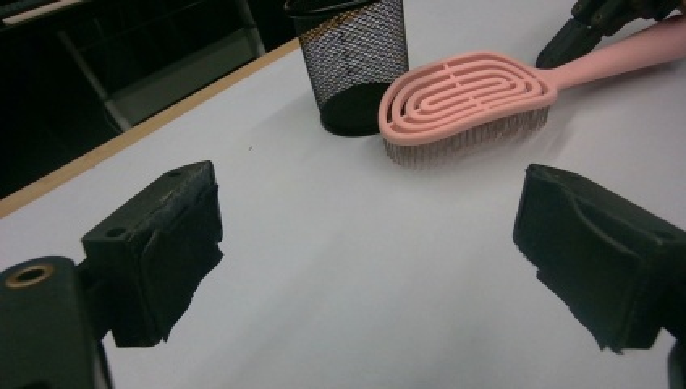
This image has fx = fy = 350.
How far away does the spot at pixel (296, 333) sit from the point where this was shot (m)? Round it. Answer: Its depth is about 0.17 metres.
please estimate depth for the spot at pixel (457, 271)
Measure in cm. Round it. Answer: Looks like 18 centimetres.
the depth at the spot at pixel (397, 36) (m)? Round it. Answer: Around 0.25 metres.
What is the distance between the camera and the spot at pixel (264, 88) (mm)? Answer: About 410 millimetres.
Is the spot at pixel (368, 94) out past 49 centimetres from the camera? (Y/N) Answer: N.
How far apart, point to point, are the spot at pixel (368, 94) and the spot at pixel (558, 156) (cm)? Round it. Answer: Approximately 14 centimetres.
